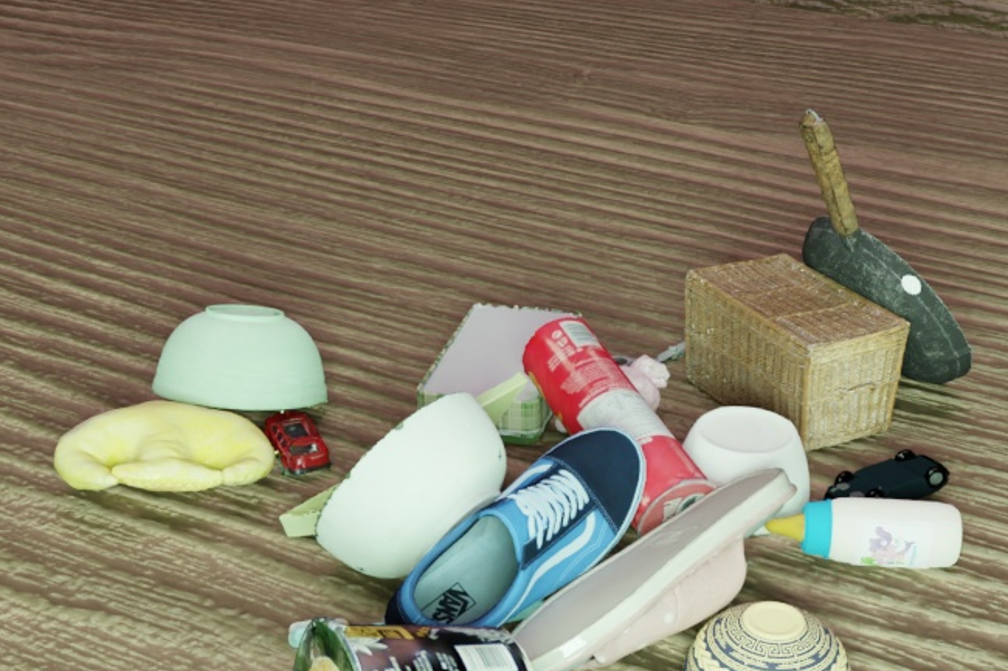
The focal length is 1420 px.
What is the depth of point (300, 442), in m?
1.175
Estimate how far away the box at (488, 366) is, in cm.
131.3
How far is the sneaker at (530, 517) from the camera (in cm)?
96.8
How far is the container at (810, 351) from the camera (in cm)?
129.2
